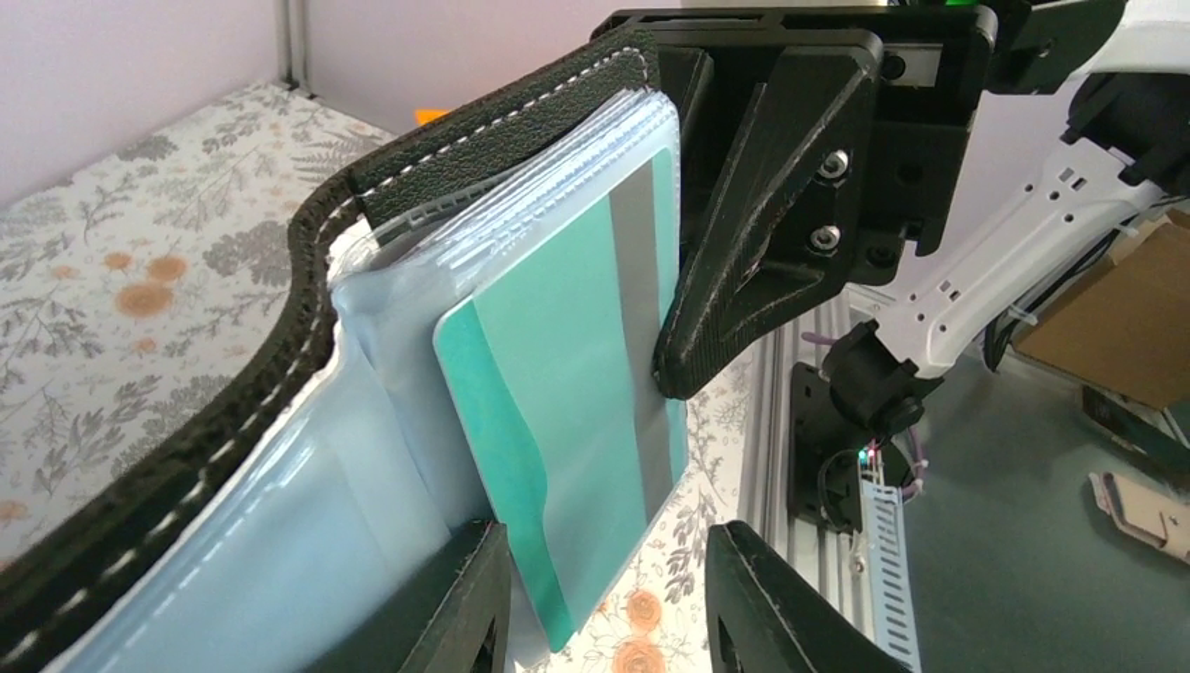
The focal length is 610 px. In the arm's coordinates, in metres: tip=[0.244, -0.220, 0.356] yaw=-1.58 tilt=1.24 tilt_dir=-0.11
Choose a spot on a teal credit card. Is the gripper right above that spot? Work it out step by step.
Teal credit card: pixel (543, 342)
Where the gripper would land: (572, 611)
Offset right in the picture ≈ -0.017 m
Offset up in the picture ≈ 0.018 m
Picture right, in the arm's axes = (cos(yaw), sin(yaw)) = (cos(-1.58), sin(-1.58)) = (-0.009, -1.000)
Picture up, in the arm's axes = (-sin(yaw), cos(yaw)) = (1.000, -0.009)
Move = offset right × picture right + offset up × picture up = -0.017 × (-0.009, -1.000) + 0.018 × (1.000, -0.009) = (0.018, 0.017) m
Goal = tip + move = (0.244, -0.220) + (0.018, 0.017) = (0.262, -0.203) m
Distance to move = √(0.018² + 0.017²) = 0.025 m
Lined up (within 0.02 m)? 0.025 ≥ 0.02, so no
